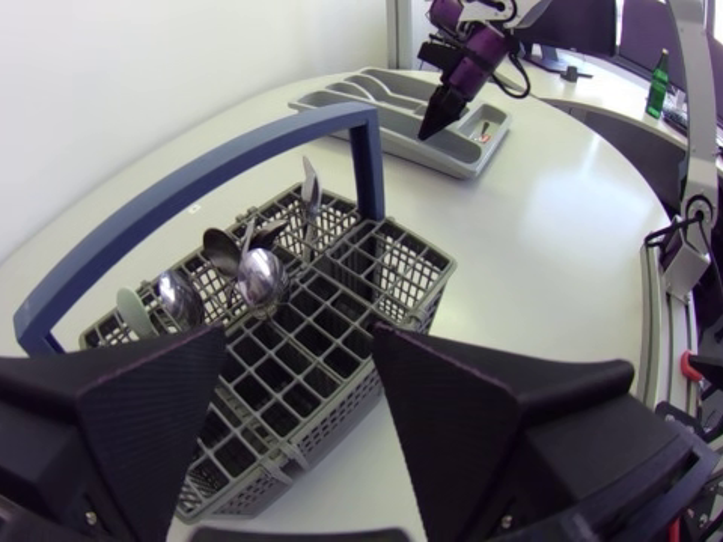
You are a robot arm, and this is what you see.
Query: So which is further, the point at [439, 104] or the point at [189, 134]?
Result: the point at [189, 134]
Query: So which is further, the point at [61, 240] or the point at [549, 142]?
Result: the point at [549, 142]
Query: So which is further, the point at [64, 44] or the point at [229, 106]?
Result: the point at [229, 106]
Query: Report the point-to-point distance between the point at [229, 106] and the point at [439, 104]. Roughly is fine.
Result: 548 mm
